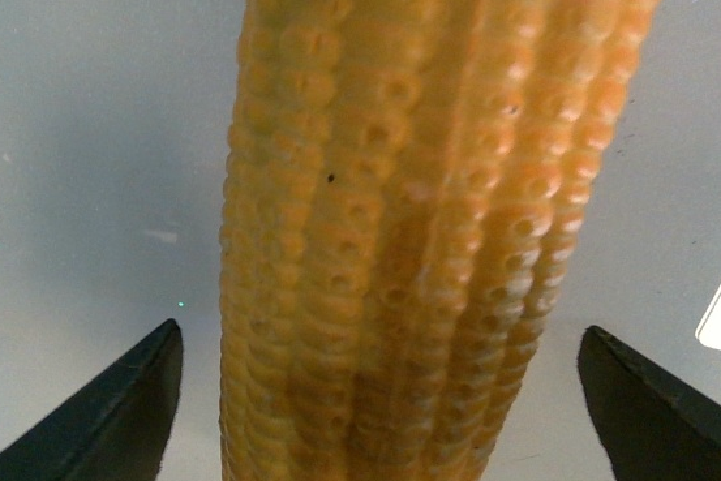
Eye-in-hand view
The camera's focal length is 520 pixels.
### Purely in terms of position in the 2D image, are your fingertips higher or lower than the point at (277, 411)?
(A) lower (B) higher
(B)

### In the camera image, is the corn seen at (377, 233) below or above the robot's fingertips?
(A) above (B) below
(A)

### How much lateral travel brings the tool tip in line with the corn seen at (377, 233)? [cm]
Left by 0.3 cm

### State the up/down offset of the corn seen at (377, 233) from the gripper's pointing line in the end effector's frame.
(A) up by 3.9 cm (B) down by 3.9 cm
(A)

